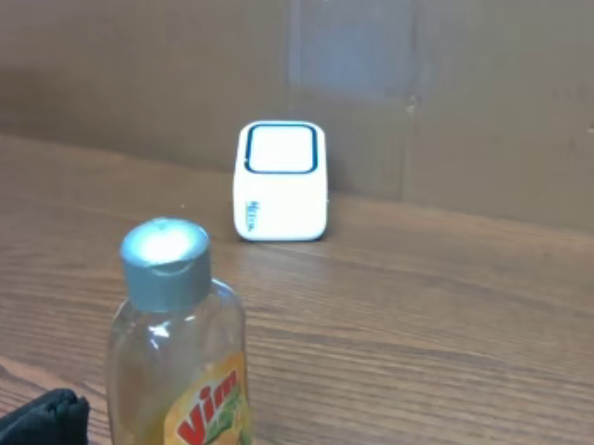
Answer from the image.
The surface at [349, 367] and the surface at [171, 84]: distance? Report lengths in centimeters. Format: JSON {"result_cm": 48.2}
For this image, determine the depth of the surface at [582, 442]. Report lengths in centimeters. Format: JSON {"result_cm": 31.5}
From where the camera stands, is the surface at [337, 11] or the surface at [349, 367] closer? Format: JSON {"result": "surface at [349, 367]"}
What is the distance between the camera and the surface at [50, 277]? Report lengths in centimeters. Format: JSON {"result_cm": 50.5}
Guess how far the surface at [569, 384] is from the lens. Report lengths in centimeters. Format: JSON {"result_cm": 36.0}
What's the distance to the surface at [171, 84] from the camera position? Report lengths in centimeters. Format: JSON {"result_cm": 73.1}
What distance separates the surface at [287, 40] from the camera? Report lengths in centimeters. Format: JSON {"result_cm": 63.7}
